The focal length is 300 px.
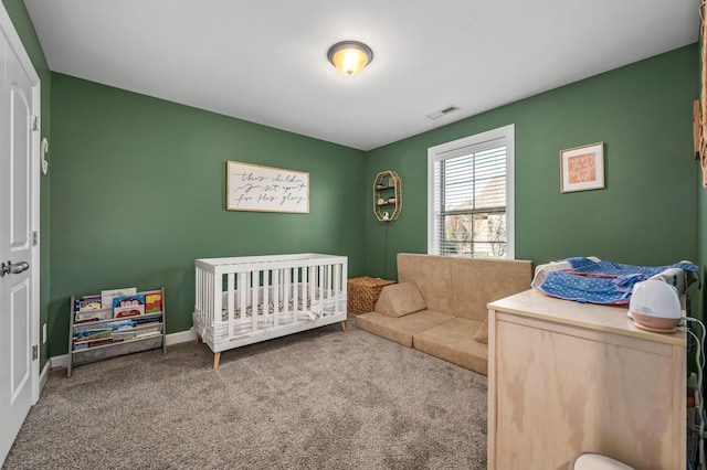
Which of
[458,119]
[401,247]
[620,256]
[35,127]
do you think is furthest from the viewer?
[401,247]

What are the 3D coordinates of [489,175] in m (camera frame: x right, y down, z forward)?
(1.46, -0.63, 3.17)

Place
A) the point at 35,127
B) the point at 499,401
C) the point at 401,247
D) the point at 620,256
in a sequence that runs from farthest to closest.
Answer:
the point at 401,247 > the point at 620,256 > the point at 35,127 > the point at 499,401

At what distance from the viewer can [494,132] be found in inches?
120

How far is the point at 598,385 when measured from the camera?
37.4 inches

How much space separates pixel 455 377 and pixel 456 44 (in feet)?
7.68

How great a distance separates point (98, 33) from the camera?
1.91 m

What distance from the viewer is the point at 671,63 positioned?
2.08 m

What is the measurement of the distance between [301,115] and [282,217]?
1.21 meters

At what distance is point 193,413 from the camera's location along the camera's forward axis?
1.75 meters

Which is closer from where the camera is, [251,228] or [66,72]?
[66,72]

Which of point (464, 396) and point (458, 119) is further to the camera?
point (458, 119)

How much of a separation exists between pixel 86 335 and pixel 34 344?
456 millimetres

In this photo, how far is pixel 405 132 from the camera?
149 inches

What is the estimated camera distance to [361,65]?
212 centimetres

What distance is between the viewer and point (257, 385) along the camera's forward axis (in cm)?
206

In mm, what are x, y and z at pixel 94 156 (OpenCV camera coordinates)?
(-2188, -667, 2502)

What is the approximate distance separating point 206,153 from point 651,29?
363 centimetres

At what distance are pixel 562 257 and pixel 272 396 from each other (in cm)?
261

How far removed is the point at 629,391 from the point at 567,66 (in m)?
2.38

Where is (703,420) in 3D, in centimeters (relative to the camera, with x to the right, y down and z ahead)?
(114, 61, 97)

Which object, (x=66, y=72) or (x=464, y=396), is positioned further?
(x=66, y=72)

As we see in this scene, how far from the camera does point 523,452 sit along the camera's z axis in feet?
3.65
